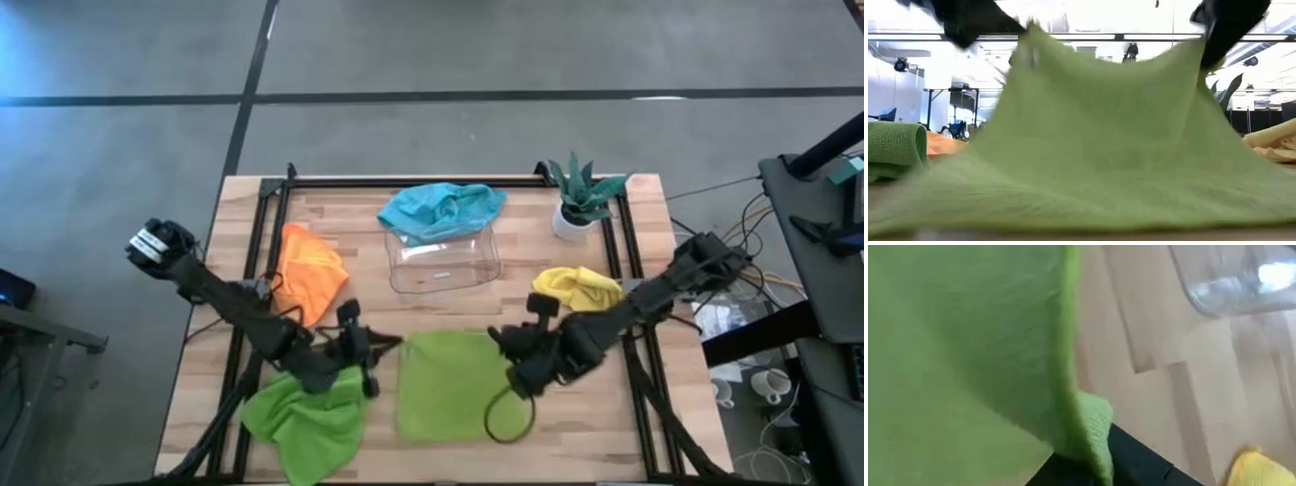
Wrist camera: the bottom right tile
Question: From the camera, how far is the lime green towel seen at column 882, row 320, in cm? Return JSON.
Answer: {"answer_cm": 20.3}

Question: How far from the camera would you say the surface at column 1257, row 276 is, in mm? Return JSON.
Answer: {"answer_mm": 296}

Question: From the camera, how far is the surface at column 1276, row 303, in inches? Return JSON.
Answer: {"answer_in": 11.8}

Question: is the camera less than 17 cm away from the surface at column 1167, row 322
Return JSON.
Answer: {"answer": false}

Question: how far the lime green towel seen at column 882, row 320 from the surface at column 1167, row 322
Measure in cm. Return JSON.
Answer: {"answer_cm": 18.5}

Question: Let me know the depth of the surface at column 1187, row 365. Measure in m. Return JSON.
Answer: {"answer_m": 0.269}

